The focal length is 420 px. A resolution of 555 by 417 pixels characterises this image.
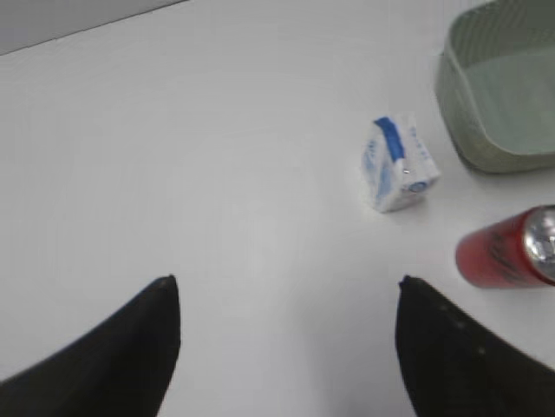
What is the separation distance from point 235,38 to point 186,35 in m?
0.061

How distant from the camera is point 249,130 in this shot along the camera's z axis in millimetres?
485

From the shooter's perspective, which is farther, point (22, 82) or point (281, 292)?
point (22, 82)

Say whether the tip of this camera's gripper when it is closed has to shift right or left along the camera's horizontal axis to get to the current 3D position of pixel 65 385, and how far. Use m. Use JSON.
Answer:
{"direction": "left", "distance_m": 0.037}

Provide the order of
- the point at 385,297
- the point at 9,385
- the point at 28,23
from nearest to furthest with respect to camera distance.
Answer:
the point at 9,385, the point at 385,297, the point at 28,23

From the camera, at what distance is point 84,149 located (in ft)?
1.609

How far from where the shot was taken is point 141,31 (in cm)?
52.6

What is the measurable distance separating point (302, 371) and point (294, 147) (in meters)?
0.233

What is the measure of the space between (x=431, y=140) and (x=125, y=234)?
0.350 metres

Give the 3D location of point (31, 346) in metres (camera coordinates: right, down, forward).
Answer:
(-0.254, 0.152, 0.438)

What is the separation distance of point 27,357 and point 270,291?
255 mm

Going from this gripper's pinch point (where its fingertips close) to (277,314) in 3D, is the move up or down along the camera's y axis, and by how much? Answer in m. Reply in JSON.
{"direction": "down", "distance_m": 0.087}

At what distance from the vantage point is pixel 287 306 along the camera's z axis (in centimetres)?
43.2

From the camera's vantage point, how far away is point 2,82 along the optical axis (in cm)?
52.0

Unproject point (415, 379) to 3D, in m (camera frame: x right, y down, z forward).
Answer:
(0.033, 0.045, 0.105)

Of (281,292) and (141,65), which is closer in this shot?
(281,292)

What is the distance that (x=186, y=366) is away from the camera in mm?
423

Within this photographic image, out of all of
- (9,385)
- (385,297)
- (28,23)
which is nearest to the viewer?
(9,385)

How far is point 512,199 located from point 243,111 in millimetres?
307

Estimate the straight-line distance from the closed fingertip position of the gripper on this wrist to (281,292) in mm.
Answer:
322

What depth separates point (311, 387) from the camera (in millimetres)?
411

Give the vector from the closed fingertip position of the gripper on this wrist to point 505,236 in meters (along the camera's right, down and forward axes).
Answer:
(0.169, -0.002, 0.208)

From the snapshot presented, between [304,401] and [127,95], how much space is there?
0.387 meters

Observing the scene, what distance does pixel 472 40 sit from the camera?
446mm

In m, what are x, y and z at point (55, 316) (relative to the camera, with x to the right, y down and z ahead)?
(-0.232, 0.124, 0.444)

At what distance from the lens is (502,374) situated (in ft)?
0.237
